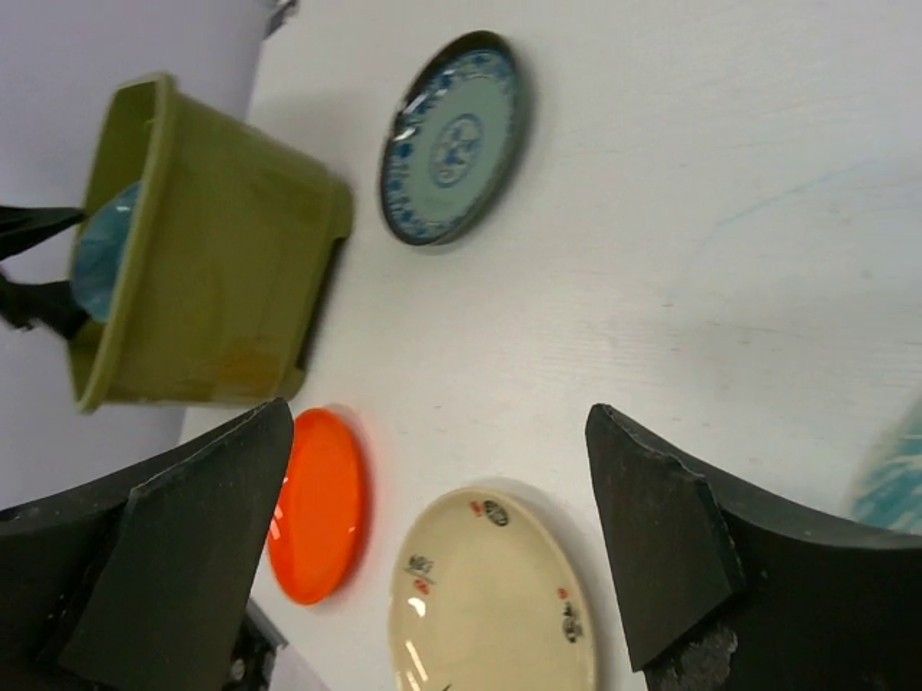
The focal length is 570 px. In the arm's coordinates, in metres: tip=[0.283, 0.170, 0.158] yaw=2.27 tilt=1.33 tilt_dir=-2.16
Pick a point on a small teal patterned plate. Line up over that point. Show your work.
Small teal patterned plate: at (458, 118)
Where the gripper would land: (695, 463)
Offset right in the image ≈ -0.133 m
Offset up in the image ≈ 0.255 m
Image right, in the arm's axes = (cos(yaw), sin(yaw)) = (cos(2.27), sin(2.27)) = (-0.644, 0.765)
Image up, in the arm's axes = (-sin(yaw), cos(yaw)) = (-0.765, -0.644)
Move = offset right · image right + offset up · image up = -0.133 · (-0.644, 0.765) + 0.255 · (-0.765, -0.644) = (-0.109, -0.266) m
Goal = tip + move = (0.283, 0.170) + (-0.109, -0.266) = (0.174, -0.096) m
Distance to move = √((-0.109)² + (-0.266)²) = 0.287 m
Lined up already (within 0.02 m)? 0.287 ≥ 0.02, so no
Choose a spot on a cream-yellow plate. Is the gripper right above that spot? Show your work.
Cream-yellow plate: at (487, 603)
Where the gripper would land: (695, 463)
Offset right in the image ≈ -0.126 m
Offset up in the image ≈ -0.064 m
Image right, in the arm's axes = (cos(yaw), sin(yaw)) = (cos(2.27), sin(2.27)) = (-0.644, 0.765)
Image up, in the arm's axes = (-sin(yaw), cos(yaw)) = (-0.765, -0.644)
Move = offset right · image right + offset up · image up = -0.126 · (-0.644, 0.765) + (-0.064) · (-0.765, -0.644) = (0.130, -0.055) m
Goal = tip + move = (0.283, 0.170) + (0.130, -0.055) = (0.413, 0.115) m
Distance to move = √(0.130² + (-0.055)²) = 0.141 m
Lined up (within 0.02 m)? 0.141 ≥ 0.02, so no
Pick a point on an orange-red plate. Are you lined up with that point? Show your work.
Orange-red plate: at (319, 524)
Where the gripper would land: (695, 463)
Offset right in the image ≈ -0.314 m
Offset up in the image ≈ -0.019 m
Image right, in the arm's axes = (cos(yaw), sin(yaw)) = (cos(2.27), sin(2.27)) = (-0.644, 0.765)
Image up, in the arm's axes = (-sin(yaw), cos(yaw)) = (-0.765, -0.644)
Move = offset right · image right + offset up · image up = -0.314 · (-0.644, 0.765) + (-0.019) · (-0.765, -0.644) = (0.217, -0.228) m
Goal = tip + move = (0.283, 0.170) + (0.217, -0.228) = (0.500, -0.058) m
Distance to move = √(0.217² + (-0.228)²) = 0.315 m
Lined up (within 0.02 m)? 0.315 ≥ 0.02, so no
